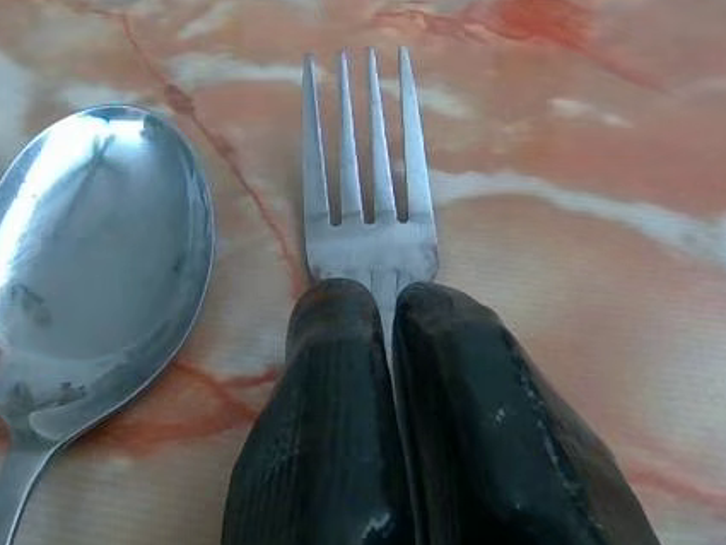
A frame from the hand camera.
**Question:** Which sits closer to the camera, the surface at x=200, y=14 or the surface at x=648, y=190, in this frame? Answer in JSON.
**Answer:** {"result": "surface at x=648, y=190"}

**Question:** Depth estimate for the surface at x=462, y=140, please. I need it in inches. Answer in JSON.
**Answer:** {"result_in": 5.5}

**Question:** I'd like to know how much farther the surface at x=528, y=65 is than the surface at x=328, y=195 from where the camera is. I need it in inches. Answer in JSON.
**Answer:** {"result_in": 1.1}

**Question:** Along the viewing direction, how far away is the surface at x=43, y=327 in inches? Answer in JSON.
**Answer:** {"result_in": 3.8}

**Question:** The surface at x=648, y=190 and the surface at x=462, y=140: distance in inches? Answer in JSON.
**Answer:** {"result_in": 1.4}

**Question:** Depth reading at the surface at x=118, y=371 in inches? Answer in JSON.
**Answer:** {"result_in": 3.8}

**Question:** What's the straight distance from the surface at x=528, y=65 over to the surface at x=118, y=371 in inches? Answer in JSON.
**Answer:** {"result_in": 4.4}

